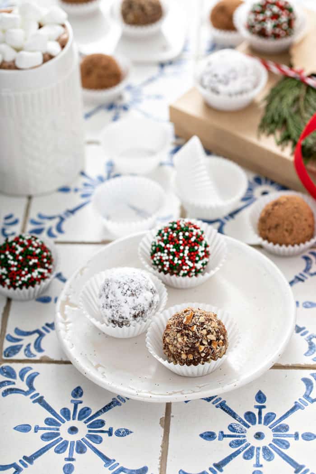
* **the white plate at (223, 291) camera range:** 22.0 in
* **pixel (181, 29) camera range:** 31.3 in
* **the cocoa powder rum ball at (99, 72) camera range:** 27.8 in
